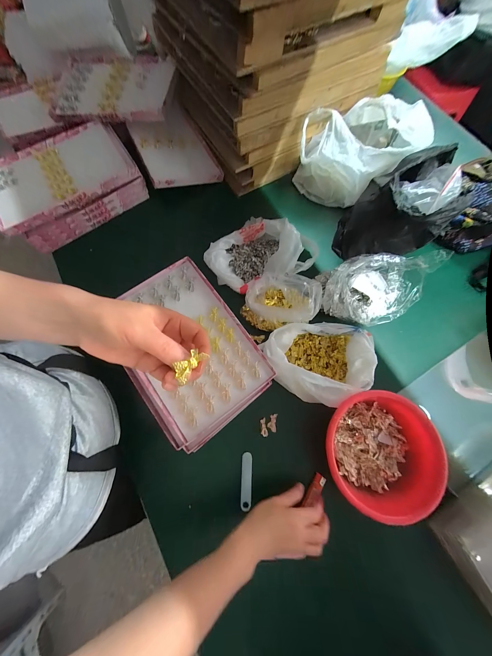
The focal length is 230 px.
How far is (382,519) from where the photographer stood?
347 mm

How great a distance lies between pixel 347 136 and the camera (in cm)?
46.2

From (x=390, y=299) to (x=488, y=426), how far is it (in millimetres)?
364

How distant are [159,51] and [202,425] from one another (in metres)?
0.869

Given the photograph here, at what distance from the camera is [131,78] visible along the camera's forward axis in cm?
57.9

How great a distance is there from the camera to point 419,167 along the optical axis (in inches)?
19.43

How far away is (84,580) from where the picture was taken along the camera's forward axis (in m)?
0.947

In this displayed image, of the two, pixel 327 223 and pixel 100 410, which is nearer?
pixel 100 410

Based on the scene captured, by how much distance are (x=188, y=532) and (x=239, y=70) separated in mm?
791

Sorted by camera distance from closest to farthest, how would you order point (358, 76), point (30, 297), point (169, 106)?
point (30, 297) → point (358, 76) → point (169, 106)

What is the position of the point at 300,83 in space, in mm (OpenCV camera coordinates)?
(106, -473, 438)

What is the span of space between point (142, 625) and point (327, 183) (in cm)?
80.3

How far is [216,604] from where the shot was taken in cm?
25.8

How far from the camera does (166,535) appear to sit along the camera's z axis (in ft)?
1.275

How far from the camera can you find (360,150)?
479 mm

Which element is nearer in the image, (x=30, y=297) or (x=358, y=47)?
(x=30, y=297)

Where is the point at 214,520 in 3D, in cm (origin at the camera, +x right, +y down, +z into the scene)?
(-5.7, 34.9, 41.0)

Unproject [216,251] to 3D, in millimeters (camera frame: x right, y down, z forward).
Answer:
(-64, -167, 496)

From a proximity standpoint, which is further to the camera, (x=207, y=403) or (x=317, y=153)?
(x=317, y=153)

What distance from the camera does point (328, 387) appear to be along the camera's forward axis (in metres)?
0.408

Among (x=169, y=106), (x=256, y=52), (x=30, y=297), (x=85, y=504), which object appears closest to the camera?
(x=30, y=297)

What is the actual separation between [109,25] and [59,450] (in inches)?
45.22

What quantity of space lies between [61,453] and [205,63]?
681mm
